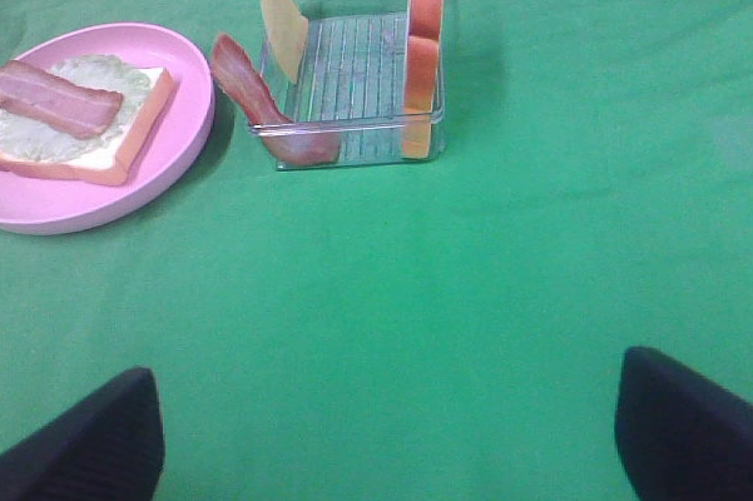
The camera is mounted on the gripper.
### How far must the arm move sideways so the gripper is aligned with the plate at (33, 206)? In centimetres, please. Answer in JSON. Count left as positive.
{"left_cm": 23.5}

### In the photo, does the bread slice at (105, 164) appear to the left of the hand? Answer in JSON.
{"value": true}

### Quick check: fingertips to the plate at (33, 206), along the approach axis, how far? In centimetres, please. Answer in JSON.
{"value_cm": 32.7}

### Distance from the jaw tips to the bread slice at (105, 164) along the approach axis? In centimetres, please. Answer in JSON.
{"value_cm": 32.8}

